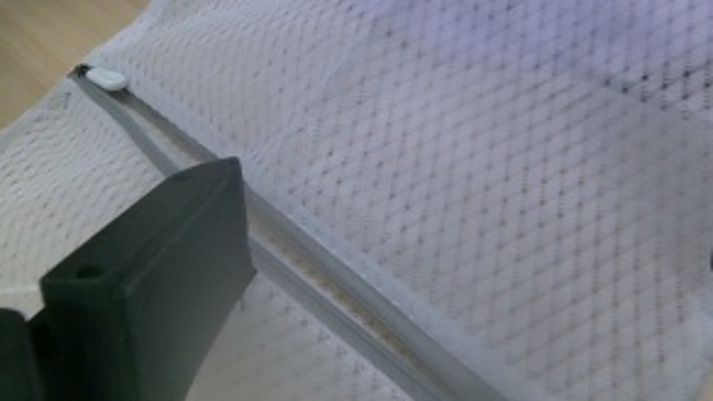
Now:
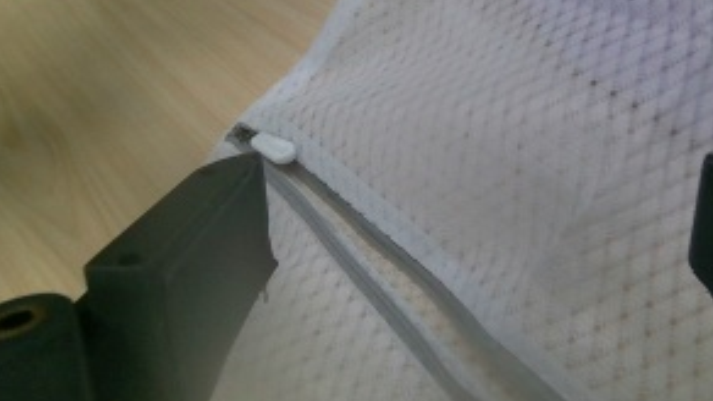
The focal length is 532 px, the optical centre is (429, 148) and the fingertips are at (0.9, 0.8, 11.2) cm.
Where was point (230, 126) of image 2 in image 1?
[72, 67]
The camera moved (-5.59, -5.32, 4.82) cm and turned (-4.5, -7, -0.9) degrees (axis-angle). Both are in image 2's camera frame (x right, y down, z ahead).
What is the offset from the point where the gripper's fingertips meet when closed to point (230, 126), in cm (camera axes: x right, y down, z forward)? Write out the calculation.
Same point in image 1: (72, 67)
Lens distortion: small
With the camera's turn undone = (72, 67) rotated by (4.5, 7, 0.9) degrees = (157, 26)
Parallax in y = 26 - 126 = -100 px
Pixels from centre = 26 - 148 = -122 px
Depth = (focal length × move down - pixels from centre × move ahead) / parallax = (532 × (-5.32) - (-122) × 4.82) / (-100) = (-2830.24 - (-588.04)) / (-100) = -2242.2 / (-100) = 22.4 cm
Right of the camera = (x - centre x) × depth / focal length = (230 - 429) × 22.4 / 532 = -8.4 cm
Down from the camera = (y - centre y) × depth / focal length = (126 - 148) × 22.4 / 532 = -0.9 cm
Offset = (right, down, depth) - fingertips = (-8.4, -0.9, 22.4) - (0.9, 0.8, 11.2) = (-9.3, -1.7, 11.2) cm
Between the fingers? no
